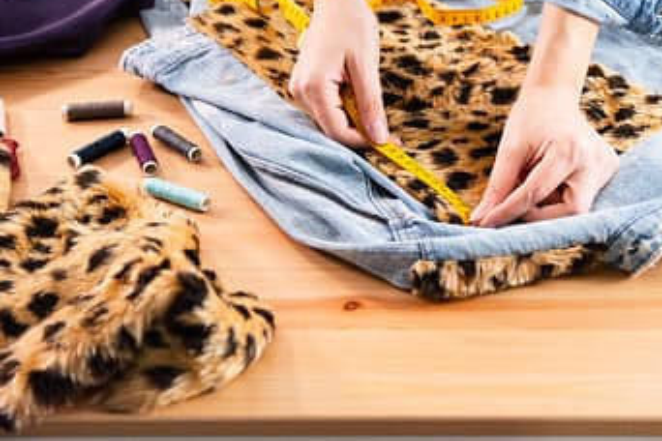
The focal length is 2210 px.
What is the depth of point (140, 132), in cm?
199.3
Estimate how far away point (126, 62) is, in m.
2.08
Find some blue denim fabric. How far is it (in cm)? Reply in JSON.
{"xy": [645, 178], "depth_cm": 188.6}
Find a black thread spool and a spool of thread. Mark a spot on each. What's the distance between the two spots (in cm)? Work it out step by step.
Black thread spool: at (97, 147), depth ≈ 196.3 cm
Spool of thread: at (97, 109), depth ≈ 202.1 cm
Offset across the image ≈ 3.6 cm
Depth offset = 202.1 - 196.3 = 5.8 cm
Total distance = √(offset across the image² + depth offset²) = √(3.6² + 5.8²) = 6.8 cm
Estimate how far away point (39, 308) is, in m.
1.73
